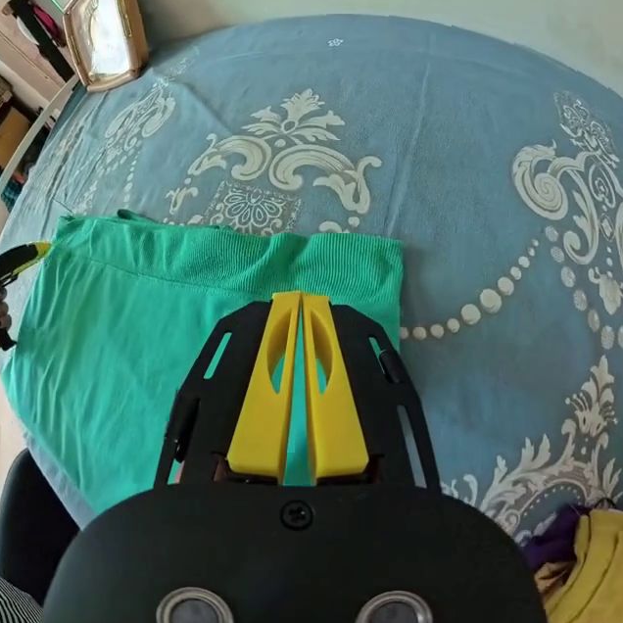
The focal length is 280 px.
Please tell me the depth of the spot at (224, 272) as seen from the camera. Round it. Reply in plain English.
=> From the viewpoint of this photo, the spot at (224, 272) is 0.35 m away.
distance camera the spot at (331, 258)
Round it. Reply in plain English.
=> From the lens, the spot at (331, 258) is about 0.32 m away.
Find the distance between the spot at (503, 311) and the camera. Round it. Reply in plain English.
=> The range from the camera to the spot at (503, 311) is 0.27 m.
Which sits in front relative to the camera, the spot at (513, 299) or the spot at (233, 183)? Reply in plain English.
=> For the spot at (513, 299) versus the spot at (233, 183), closer to the camera is the spot at (513, 299).
If you measured from the camera, would the spot at (525, 295) or the spot at (370, 81) be closer? Reply in plain English.
=> Comparing the spot at (525, 295) with the spot at (370, 81), the nearer to the camera is the spot at (525, 295).
How far is it from the spot at (331, 258) over to the spot at (233, 183)? Round it. Reply in plain English.
=> A straight line from the spot at (331, 258) to the spot at (233, 183) would be 0.23 m long.
